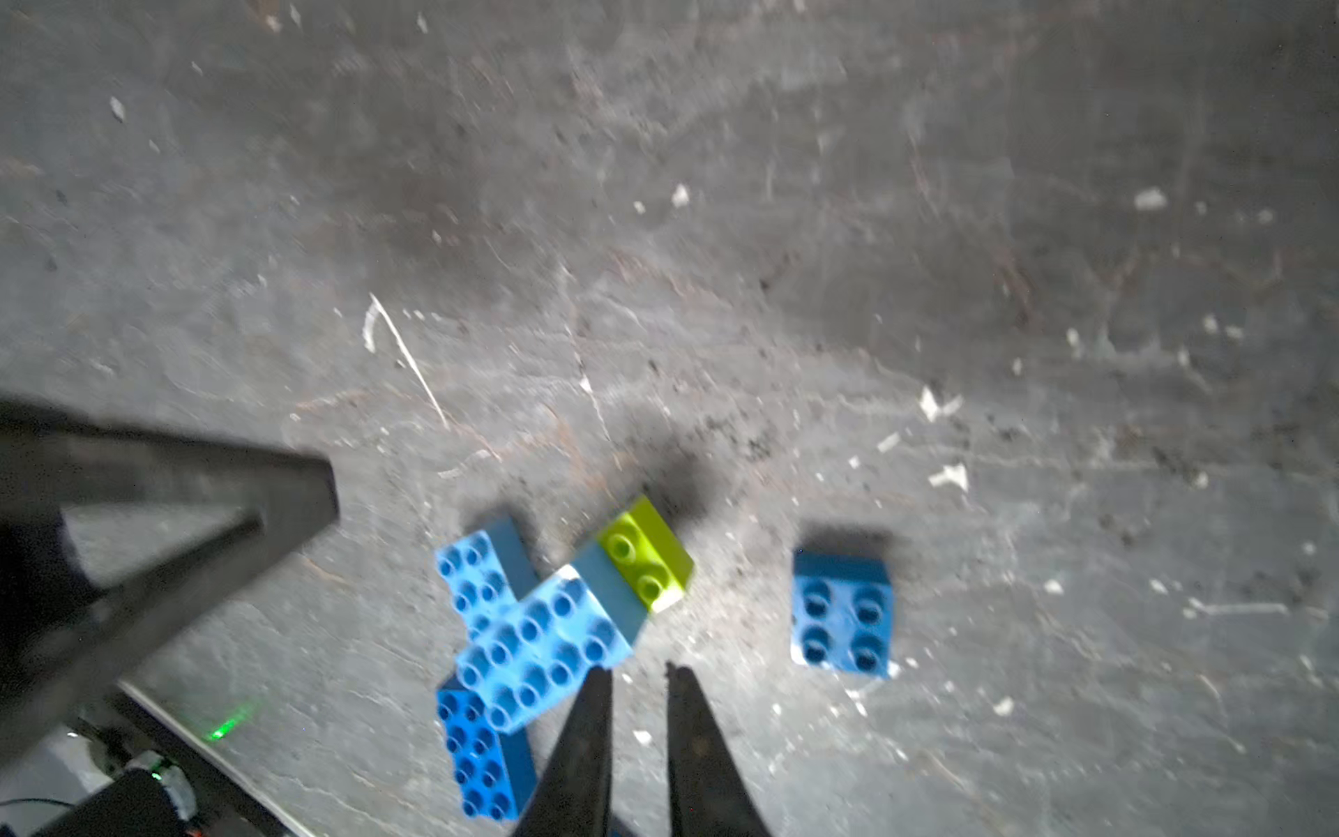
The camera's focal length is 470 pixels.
To grasp the lime-green brick at (653,562), the gripper must open about 0.9 in.
Between the lime-green brick at (653,562) and the small blue square brick at (485,568), the object deeper in the scene is the small blue square brick.
Along its longest axis, the lime-green brick at (653,562) measures 1.3 in.
